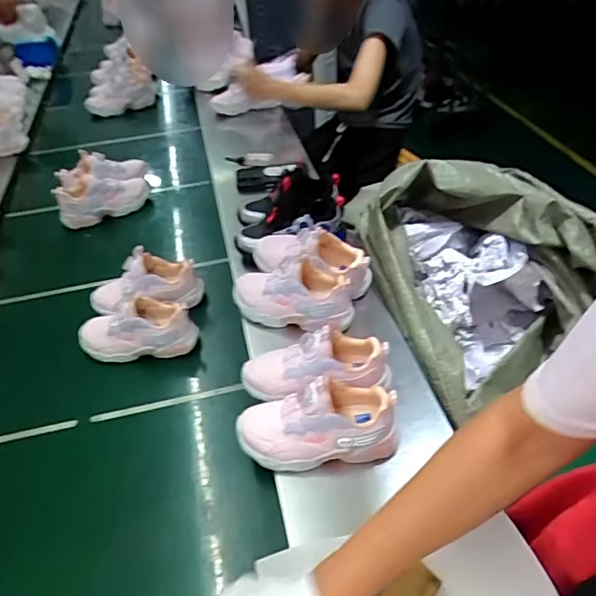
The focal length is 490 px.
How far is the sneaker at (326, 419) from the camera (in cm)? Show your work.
Edge pixels: (235, 433), (395, 411)
Actual size across the line of sight ≈ 20.1 cm
Size in the image = sqrt((395 - 235)^2 + (433 - 411)^2) = 162 px
Distance = focal length * actual size / size in the image = 490 * 20.1 / 162 = 60.8 cm
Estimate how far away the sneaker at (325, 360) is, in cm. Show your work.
Edge pixels: (241, 369), (388, 353)
Actual size across the line of sight ≈ 20.2 cm
Size in the image = sqrt((388 - 241)^2 + (369 - 353)^2) = 148 px
Distance = focal length * actual size / size in the image = 490 * 20.2 / 148 = 66.9 cm
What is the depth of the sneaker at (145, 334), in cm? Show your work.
Edge pixels: (78, 341), (199, 329)
Actual size across the line of sight ≈ 20.0 cm
Size in the image = sqrt((199 - 78)^2 + (341 - 329)^2) = 122 px
Distance = focal length * actual size / size in the image = 490 * 20.0 / 122 = 80.3 cm
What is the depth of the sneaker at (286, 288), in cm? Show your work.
Edge pixels: (233, 295), (351, 292)
Actual size across the line of sight ≈ 19.1 cm
Size in the image = sqrt((351 - 233)^2 + (295 - 292)^2) = 118 px
Distance = focal length * actual size / size in the image = 490 * 19.1 / 118 = 79.3 cm
